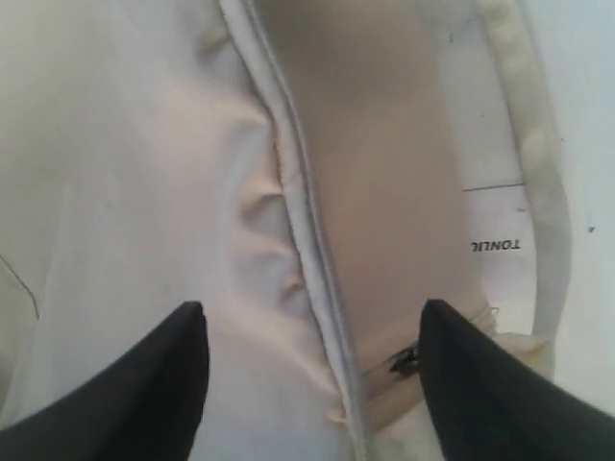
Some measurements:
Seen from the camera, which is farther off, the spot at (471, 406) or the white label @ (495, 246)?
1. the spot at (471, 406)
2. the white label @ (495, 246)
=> 2. the white label @ (495, 246)
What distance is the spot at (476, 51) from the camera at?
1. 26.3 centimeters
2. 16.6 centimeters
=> 1. 26.3 centimeters
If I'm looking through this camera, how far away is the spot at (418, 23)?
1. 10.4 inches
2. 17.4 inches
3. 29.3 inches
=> 1. 10.4 inches
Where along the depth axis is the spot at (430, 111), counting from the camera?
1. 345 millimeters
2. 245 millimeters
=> 2. 245 millimeters
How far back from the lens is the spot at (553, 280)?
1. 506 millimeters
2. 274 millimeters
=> 2. 274 millimeters
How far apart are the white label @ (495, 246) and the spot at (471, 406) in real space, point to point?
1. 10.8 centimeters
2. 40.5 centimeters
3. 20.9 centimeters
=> 3. 20.9 centimeters
